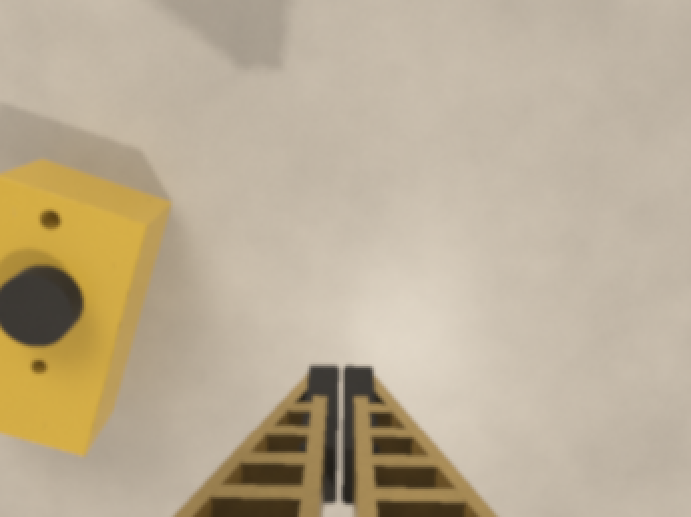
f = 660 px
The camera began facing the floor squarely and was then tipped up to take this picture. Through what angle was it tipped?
17 deg.
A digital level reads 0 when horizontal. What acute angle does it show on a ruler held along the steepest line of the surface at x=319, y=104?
0 deg.
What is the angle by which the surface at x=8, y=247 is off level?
0 deg.
